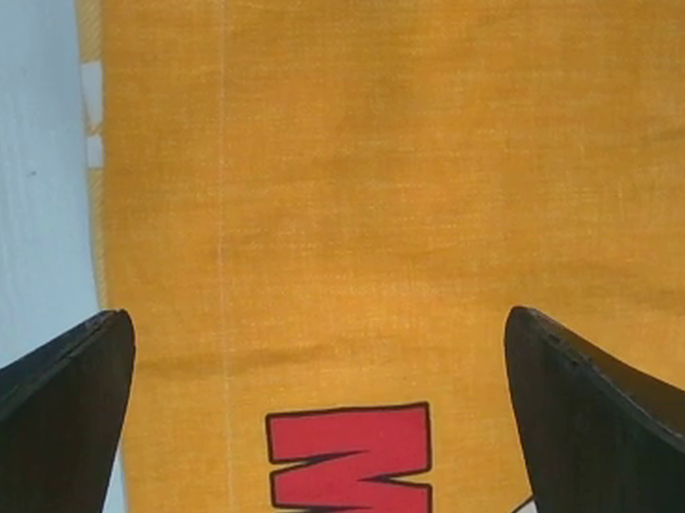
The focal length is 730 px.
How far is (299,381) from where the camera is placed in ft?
1.043

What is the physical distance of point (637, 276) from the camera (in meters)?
0.330

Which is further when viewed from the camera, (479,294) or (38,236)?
(479,294)

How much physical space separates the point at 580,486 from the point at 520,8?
0.233m

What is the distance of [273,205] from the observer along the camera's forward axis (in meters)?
0.297

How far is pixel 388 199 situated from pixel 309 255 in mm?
41

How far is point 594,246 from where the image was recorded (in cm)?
32.4

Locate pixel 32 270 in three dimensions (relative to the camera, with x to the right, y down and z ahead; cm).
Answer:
(-12.5, 0.6, 28.7)

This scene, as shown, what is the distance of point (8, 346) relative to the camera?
0.962 feet

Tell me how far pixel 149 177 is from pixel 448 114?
0.124 metres

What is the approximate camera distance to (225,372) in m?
0.311

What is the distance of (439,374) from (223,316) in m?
0.100

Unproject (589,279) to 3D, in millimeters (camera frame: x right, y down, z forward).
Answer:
(109, 10, 327)

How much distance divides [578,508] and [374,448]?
9.02 inches

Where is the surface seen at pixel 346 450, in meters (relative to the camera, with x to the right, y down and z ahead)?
(0.001, 0.087, 0.331)

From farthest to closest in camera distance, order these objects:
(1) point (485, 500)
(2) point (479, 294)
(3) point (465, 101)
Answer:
(1) point (485, 500)
(2) point (479, 294)
(3) point (465, 101)

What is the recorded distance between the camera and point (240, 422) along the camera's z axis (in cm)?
31.9

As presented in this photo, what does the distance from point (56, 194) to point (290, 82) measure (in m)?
0.103

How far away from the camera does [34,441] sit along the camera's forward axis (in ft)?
0.323

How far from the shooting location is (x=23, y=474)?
0.310ft

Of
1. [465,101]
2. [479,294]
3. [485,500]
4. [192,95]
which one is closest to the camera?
[192,95]

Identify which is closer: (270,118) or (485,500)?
(270,118)

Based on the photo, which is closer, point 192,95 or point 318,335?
point 192,95
